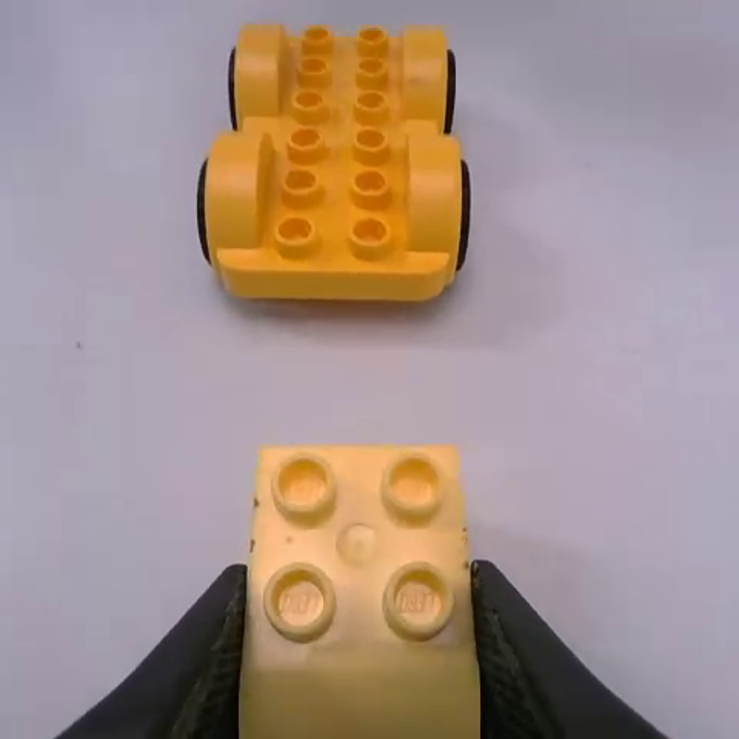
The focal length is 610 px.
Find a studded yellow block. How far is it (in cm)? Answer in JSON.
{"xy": [359, 627], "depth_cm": 8.3}
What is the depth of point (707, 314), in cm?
14.8
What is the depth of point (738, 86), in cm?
20.1
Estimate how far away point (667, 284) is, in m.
0.153
